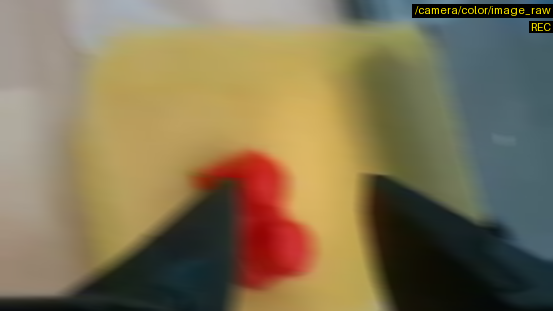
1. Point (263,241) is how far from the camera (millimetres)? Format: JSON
{"estimate_mm": 227}
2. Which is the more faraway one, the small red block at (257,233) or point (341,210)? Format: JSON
{"estimate": "point (341,210)"}
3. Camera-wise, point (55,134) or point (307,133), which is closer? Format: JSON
{"estimate": "point (55,134)"}
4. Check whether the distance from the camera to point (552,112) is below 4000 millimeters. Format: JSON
{"estimate": true}
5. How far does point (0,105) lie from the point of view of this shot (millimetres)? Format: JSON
{"estimate_mm": 199}
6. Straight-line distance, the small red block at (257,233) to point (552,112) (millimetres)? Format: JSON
{"estimate_mm": 2234}
